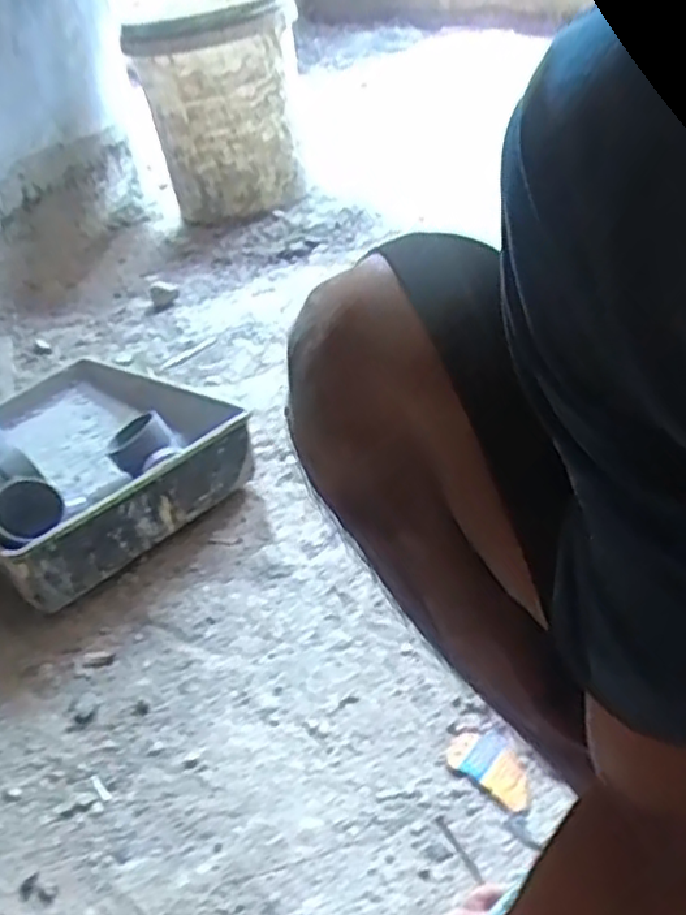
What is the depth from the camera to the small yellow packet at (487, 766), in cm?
61.9
